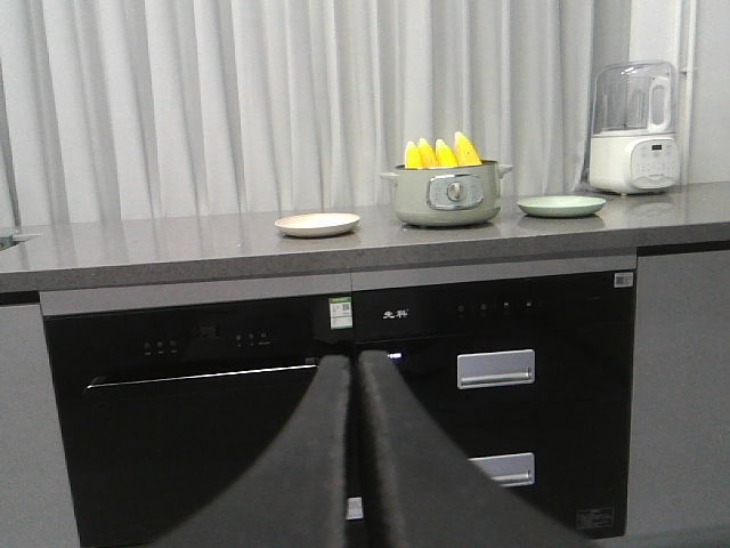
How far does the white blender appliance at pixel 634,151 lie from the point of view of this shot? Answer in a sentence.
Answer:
The depth of the white blender appliance at pixel 634,151 is 151.9 centimeters.
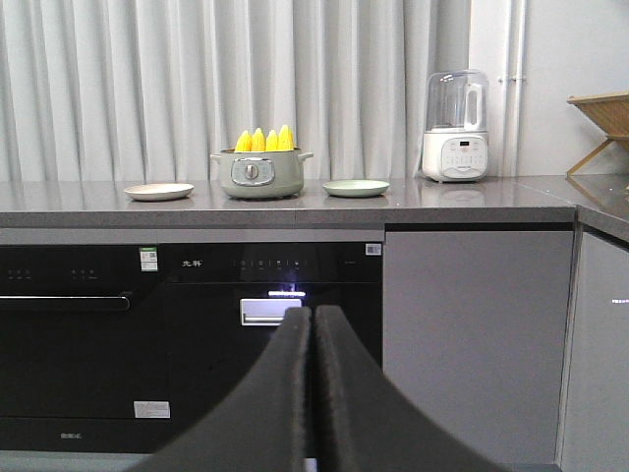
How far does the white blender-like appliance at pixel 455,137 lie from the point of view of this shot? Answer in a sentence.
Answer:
The depth of the white blender-like appliance at pixel 455,137 is 156.9 centimeters.
